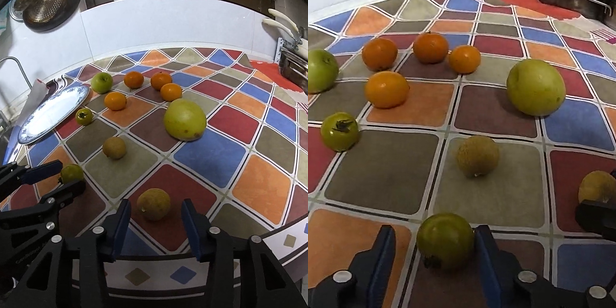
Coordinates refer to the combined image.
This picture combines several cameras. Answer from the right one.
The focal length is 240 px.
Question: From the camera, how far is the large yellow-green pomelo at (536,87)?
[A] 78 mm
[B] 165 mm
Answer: B

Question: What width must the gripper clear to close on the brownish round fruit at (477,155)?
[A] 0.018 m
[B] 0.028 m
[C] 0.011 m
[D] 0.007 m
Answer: B

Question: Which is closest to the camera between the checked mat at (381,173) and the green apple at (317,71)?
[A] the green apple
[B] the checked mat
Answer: B

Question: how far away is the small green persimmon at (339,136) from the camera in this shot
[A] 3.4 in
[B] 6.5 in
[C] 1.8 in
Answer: B

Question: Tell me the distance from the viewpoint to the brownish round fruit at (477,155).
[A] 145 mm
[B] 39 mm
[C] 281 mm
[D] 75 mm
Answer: A

